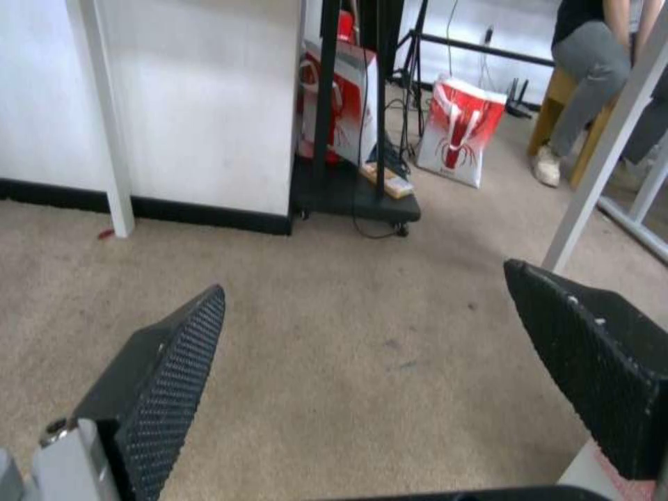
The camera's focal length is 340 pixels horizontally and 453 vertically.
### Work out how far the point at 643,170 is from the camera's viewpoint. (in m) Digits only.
1.86

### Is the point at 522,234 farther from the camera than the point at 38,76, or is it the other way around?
point at 522,234

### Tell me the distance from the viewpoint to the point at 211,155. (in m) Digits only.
0.89

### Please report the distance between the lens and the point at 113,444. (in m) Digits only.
0.07

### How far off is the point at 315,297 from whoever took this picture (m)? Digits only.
0.83

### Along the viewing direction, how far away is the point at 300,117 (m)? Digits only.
1.10

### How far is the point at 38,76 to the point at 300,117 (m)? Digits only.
0.67

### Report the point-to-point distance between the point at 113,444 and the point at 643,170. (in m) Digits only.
2.53

